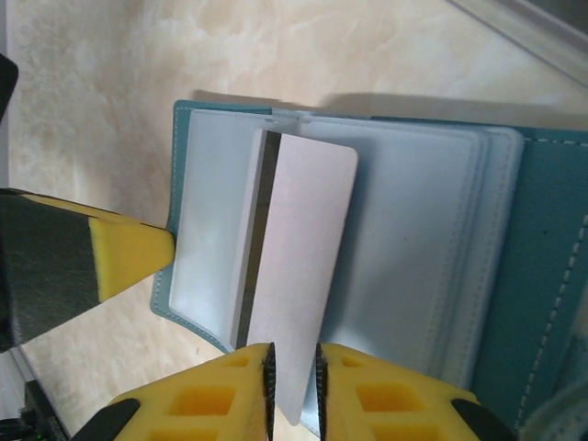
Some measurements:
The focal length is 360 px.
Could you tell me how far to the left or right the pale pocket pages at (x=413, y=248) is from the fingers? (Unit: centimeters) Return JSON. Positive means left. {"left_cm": -2.9}
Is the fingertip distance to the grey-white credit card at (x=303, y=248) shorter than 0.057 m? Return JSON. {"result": true}
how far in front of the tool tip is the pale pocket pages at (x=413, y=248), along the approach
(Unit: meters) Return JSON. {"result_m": 0.008}
